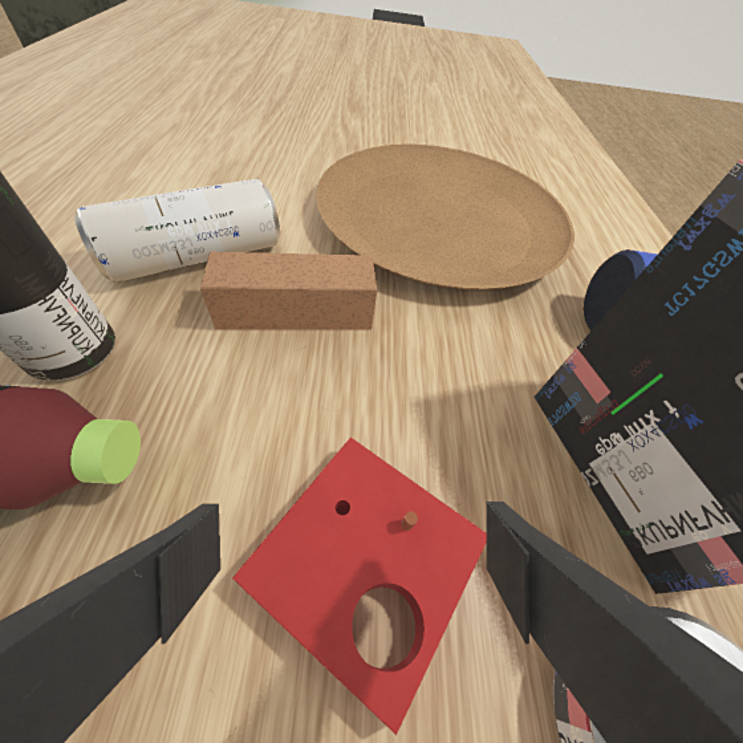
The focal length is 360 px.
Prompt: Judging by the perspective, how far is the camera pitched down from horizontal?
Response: about 54°

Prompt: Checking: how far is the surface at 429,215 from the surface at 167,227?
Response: about 241mm

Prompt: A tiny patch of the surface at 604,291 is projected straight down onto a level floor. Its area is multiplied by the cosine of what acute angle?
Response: about 90°

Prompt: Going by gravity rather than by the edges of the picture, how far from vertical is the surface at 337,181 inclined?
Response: about 61°

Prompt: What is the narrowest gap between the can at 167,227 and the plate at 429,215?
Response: about 40mm

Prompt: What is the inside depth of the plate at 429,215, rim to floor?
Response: about 17mm

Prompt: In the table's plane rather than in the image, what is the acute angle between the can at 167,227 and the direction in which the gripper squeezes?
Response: about 29°

